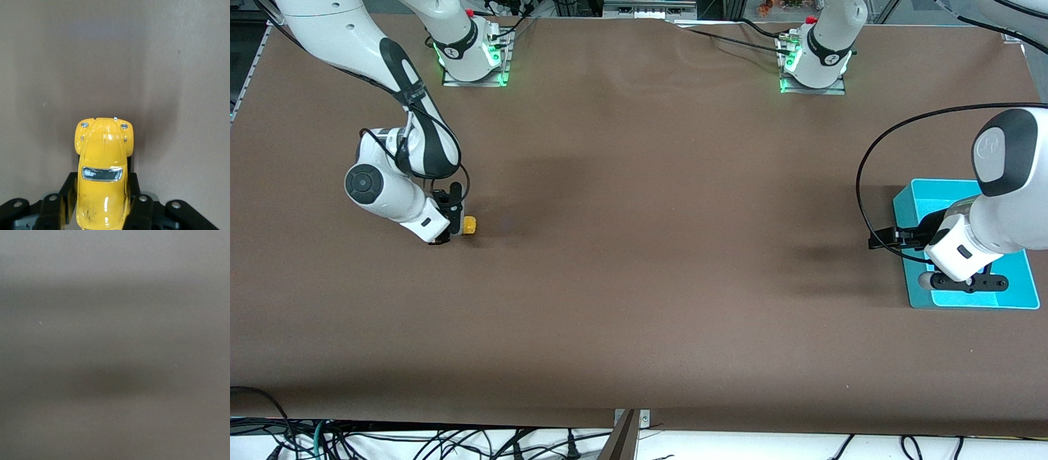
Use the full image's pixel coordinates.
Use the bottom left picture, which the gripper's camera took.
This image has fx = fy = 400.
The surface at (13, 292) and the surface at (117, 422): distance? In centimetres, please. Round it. 18
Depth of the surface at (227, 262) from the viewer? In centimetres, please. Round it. 41
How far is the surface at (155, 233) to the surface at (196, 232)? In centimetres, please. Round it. 4
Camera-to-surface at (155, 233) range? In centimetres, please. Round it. 40
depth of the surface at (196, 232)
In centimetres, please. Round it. 40
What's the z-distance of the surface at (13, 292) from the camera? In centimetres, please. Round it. 41
